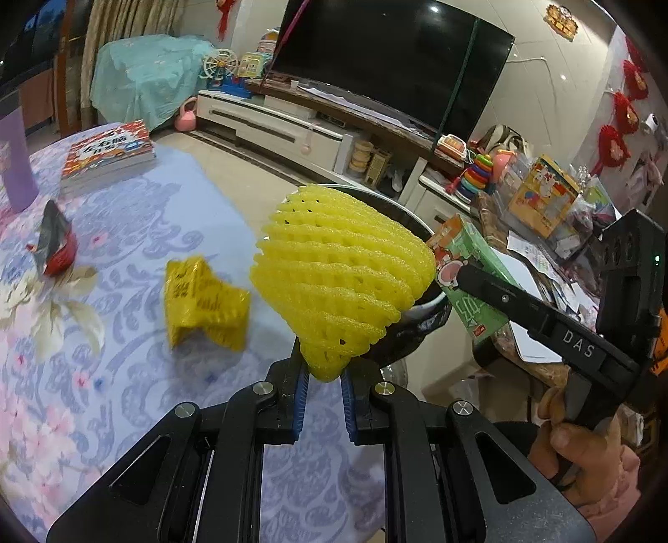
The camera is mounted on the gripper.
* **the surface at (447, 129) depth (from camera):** 957 mm
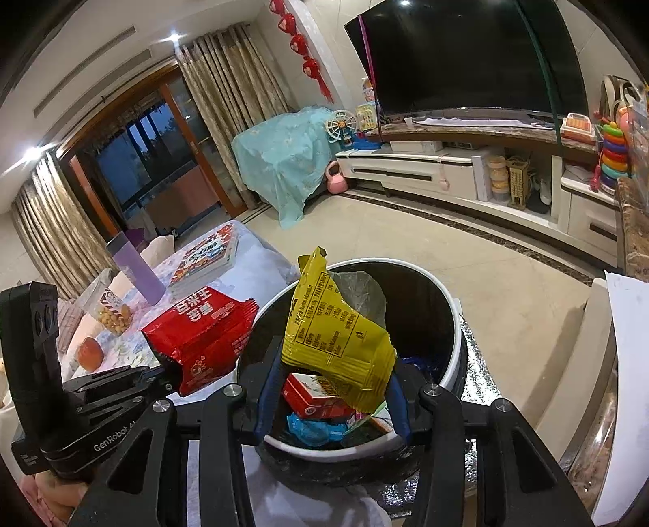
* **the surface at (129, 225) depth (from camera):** 2797 mm
